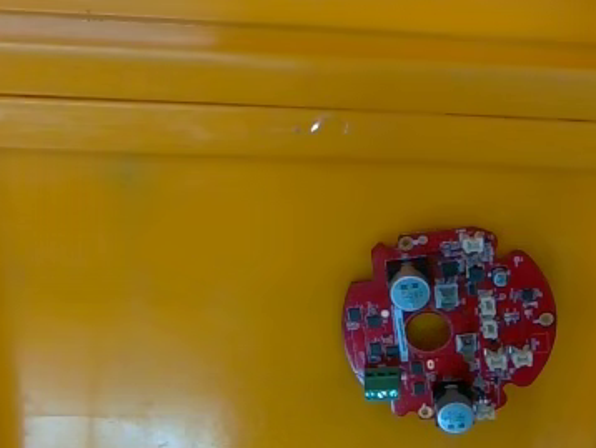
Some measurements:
Once the photo is flipped left to right, which side of the frame holds the round red circuit board at x=450, y=327, right or left?
left
Swinging the camera right or left: which one points it more at the yellow bin at x=168, y=57?
left
